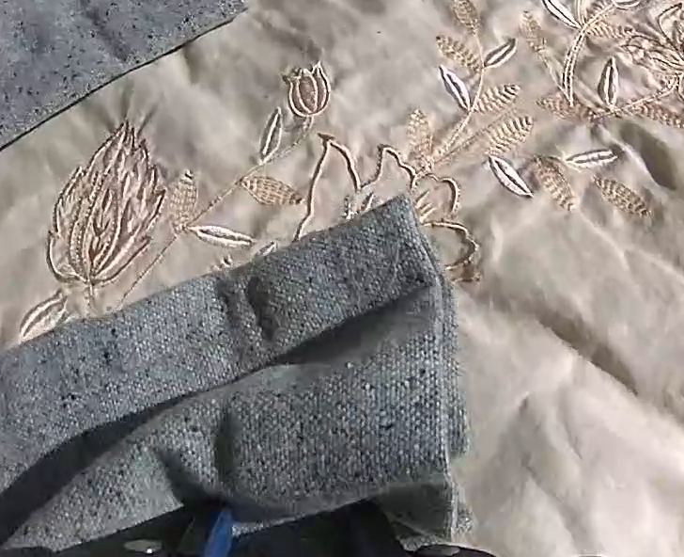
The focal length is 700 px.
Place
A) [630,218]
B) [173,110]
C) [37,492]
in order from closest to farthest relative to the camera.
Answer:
[37,492]
[630,218]
[173,110]

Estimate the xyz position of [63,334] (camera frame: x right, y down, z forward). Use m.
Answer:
(-0.079, 0.015, 0.188)

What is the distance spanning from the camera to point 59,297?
19.8cm

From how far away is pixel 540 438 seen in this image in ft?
0.57

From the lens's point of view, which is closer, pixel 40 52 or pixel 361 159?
pixel 361 159

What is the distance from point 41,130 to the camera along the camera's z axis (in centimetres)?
22.7

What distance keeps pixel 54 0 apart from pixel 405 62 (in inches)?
5.89

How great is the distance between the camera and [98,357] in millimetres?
184

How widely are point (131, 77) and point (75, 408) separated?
12.1 centimetres

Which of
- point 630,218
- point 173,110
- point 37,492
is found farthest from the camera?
point 173,110

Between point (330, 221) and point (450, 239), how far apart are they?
0.04m

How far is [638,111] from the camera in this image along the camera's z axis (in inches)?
8.25

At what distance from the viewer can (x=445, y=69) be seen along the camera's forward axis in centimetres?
22.2

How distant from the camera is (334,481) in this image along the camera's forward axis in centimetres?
12.9

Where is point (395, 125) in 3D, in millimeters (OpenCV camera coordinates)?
(17, -48, 215)

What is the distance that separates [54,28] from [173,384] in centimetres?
16.2

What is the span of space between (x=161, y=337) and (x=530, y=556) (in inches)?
4.48

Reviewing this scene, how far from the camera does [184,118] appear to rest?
8.73 inches

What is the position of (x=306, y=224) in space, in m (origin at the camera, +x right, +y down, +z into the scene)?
(-0.010, -0.016, 0.203)

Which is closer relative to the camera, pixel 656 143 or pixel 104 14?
pixel 656 143

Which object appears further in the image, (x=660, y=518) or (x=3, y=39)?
(x=3, y=39)

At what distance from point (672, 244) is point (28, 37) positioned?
0.24 m

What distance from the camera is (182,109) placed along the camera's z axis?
223mm
